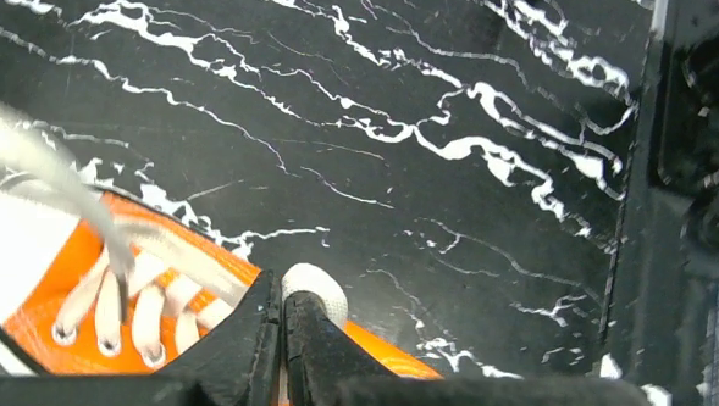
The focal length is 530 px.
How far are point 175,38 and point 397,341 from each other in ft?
0.671

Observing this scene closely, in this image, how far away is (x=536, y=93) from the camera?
355mm

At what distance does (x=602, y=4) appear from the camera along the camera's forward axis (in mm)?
411

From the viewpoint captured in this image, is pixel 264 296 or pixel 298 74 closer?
pixel 264 296

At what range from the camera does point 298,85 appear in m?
0.302

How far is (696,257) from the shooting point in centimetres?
34.0

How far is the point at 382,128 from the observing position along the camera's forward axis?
308 millimetres

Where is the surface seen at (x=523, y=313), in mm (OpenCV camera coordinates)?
(85, 58, 287)

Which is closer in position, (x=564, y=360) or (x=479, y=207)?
(x=564, y=360)

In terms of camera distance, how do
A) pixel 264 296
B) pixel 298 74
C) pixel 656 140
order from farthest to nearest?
pixel 656 140 > pixel 298 74 > pixel 264 296

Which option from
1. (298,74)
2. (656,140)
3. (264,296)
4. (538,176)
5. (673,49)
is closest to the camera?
(264,296)

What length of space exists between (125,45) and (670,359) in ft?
1.129

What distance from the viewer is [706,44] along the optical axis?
1.246ft

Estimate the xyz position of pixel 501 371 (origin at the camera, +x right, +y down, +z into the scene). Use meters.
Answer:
(0.070, 0.084, 0.270)

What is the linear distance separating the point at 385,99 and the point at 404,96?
0.042 ft

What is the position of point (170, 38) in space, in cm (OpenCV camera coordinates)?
(-10.7, -9.3, 28.9)

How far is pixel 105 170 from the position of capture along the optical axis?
24.8 centimetres

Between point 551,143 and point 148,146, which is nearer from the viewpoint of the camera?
point 148,146

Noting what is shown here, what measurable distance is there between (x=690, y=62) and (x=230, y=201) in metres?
0.325

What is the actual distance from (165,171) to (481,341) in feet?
0.595

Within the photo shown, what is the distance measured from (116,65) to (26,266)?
0.442ft

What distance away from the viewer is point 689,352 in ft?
1.020

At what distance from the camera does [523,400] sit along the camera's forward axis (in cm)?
3.4
